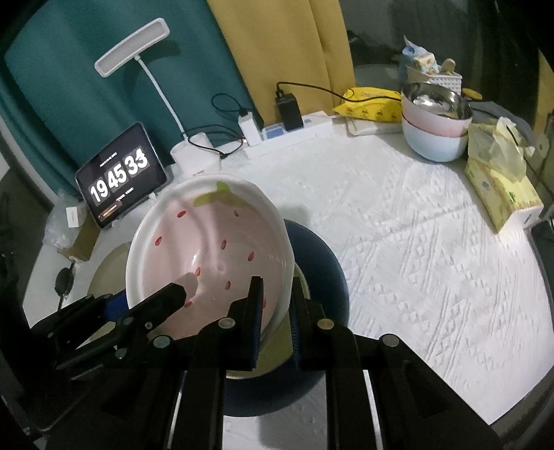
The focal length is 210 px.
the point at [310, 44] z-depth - 28.1 centimeters
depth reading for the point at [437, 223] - 20.7 centimeters
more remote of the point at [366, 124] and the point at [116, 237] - the point at [116, 237]
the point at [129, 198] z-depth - 42.8 centimeters
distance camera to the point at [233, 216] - 14.7 centimeters
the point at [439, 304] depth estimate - 15.6 centimeters
